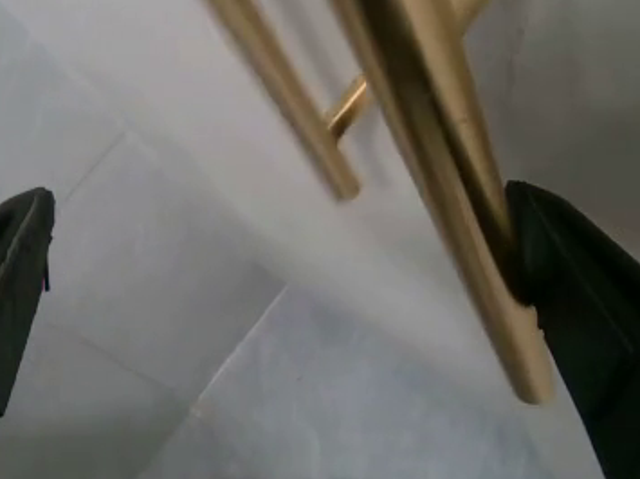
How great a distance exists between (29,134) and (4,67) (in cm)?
6.1

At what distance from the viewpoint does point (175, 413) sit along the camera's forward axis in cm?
76.6

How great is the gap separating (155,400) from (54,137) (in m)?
0.372

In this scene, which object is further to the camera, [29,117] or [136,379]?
[136,379]

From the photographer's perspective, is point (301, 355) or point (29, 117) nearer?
point (29, 117)

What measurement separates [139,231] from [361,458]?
14.67 inches

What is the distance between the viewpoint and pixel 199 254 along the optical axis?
0.679m

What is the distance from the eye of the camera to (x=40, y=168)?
0.502 m

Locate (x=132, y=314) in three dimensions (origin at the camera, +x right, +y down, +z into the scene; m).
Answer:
(-0.211, 0.084, 0.648)

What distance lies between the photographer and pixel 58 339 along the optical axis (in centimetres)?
59.6

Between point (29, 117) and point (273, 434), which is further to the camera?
point (273, 434)

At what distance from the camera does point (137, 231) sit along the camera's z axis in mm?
606

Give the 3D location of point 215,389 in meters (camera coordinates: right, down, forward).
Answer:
(-0.146, 0.207, 0.813)

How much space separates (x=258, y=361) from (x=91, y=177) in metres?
0.386

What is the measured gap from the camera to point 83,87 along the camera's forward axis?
0.501 m

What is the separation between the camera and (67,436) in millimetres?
662

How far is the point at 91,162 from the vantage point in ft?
1.755

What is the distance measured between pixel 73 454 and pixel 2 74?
17.95 inches

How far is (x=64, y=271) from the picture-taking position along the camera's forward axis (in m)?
0.566

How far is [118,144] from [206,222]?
153mm

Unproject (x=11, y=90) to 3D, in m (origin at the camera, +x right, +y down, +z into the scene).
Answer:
(-0.256, -0.124, 0.458)
